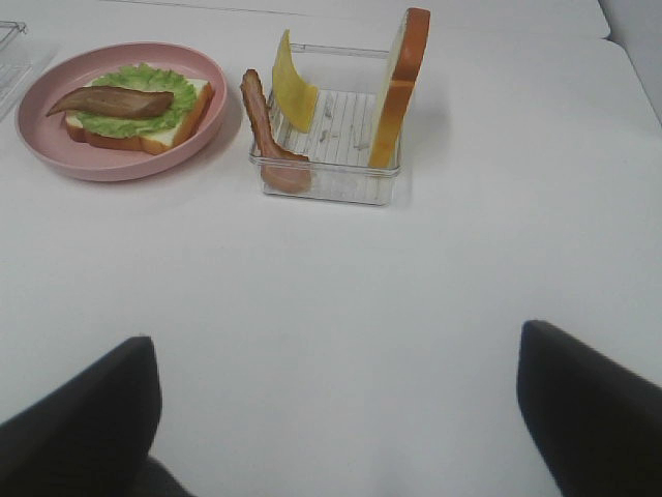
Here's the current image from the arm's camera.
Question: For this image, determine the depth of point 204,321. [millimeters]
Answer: About 399 mm.

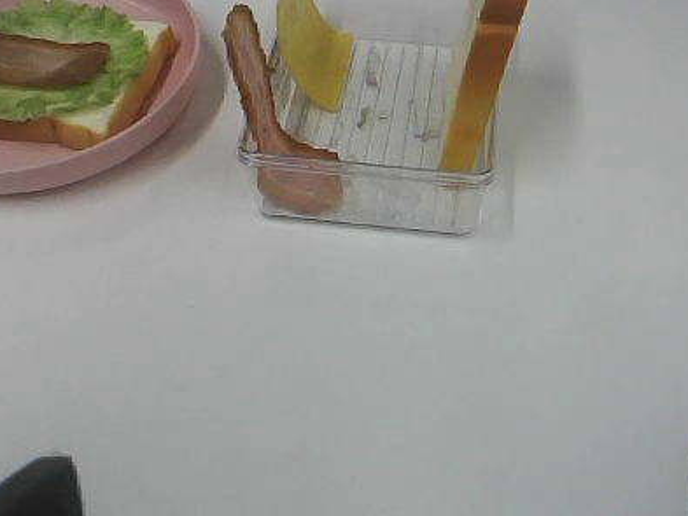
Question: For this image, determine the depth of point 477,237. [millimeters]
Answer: About 476 mm.

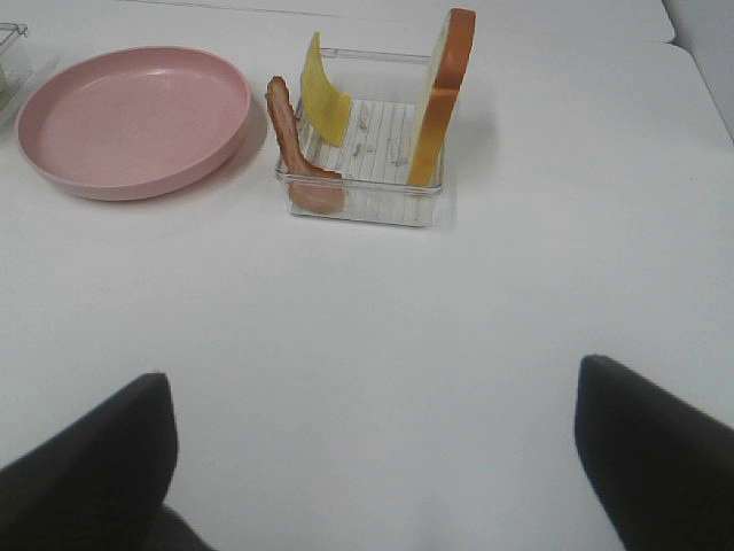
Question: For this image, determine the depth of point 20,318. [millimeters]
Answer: About 417 mm.

